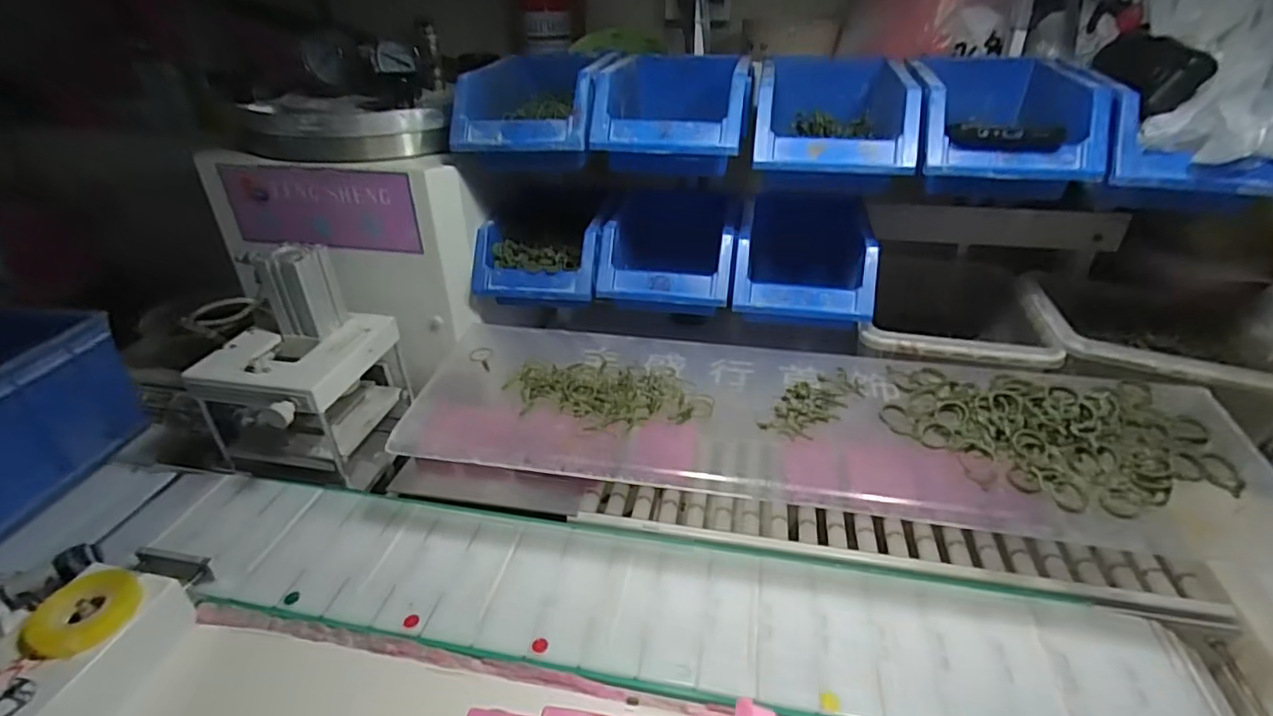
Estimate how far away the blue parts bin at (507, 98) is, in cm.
57.4
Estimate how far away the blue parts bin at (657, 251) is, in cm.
63.2
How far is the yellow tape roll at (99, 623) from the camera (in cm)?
38.8
